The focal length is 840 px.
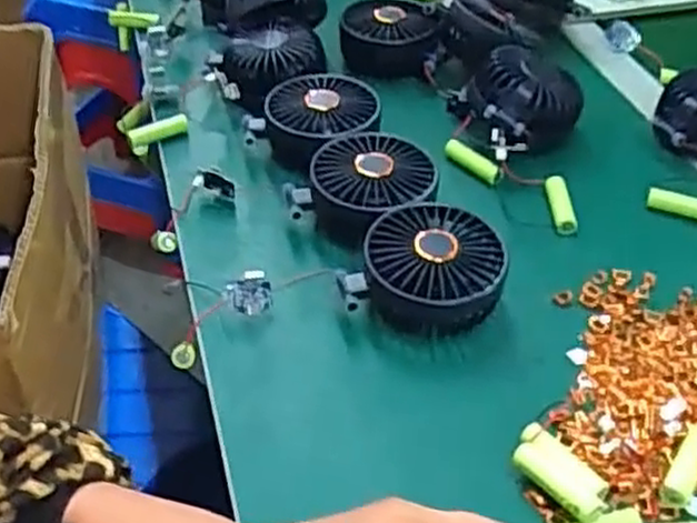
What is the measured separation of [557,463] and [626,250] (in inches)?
7.44

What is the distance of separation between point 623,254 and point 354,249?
0.583 ft

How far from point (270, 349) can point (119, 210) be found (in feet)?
3.359

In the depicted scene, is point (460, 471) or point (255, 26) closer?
point (460, 471)

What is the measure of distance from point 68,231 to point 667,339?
1.298 feet

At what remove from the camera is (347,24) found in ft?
2.334

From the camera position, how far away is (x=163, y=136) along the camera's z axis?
0.645 meters

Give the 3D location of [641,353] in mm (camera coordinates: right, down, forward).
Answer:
(174, 55, 505)

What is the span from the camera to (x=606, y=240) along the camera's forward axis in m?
0.578

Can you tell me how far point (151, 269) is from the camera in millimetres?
1521

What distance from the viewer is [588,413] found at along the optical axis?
46.7 cm

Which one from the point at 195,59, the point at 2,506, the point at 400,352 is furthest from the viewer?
the point at 195,59

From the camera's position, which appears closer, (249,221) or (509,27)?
(249,221)

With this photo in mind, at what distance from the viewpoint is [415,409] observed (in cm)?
48.5

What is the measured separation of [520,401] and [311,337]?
127 mm

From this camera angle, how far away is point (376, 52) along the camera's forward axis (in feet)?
2.372

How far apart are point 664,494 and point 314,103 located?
0.355 m

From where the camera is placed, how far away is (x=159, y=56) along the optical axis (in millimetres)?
731

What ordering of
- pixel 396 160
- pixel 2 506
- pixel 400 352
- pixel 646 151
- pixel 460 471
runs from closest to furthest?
pixel 2 506 → pixel 460 471 → pixel 400 352 → pixel 396 160 → pixel 646 151

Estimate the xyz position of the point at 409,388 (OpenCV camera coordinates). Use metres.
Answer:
(0.036, 0.074, 0.495)

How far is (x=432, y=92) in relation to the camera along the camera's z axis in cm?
70.3

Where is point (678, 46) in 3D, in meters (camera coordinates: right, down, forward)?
(0.338, -0.221, 0.866)

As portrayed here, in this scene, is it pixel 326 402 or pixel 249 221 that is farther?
pixel 249 221
